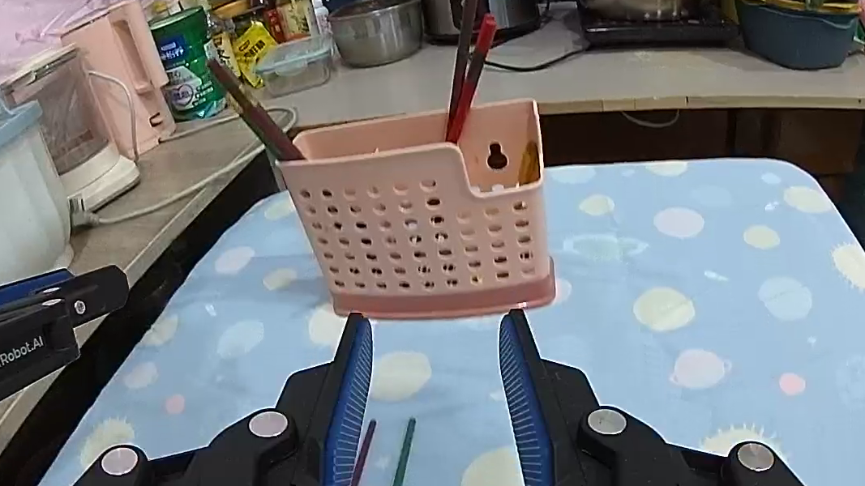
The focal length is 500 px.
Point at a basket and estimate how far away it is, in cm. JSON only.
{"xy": [421, 225], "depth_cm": 34.9}
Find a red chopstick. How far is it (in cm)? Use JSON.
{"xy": [488, 24], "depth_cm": 28.3}
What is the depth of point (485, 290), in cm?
37.5
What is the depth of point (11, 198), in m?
0.36
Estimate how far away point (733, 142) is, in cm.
71.4
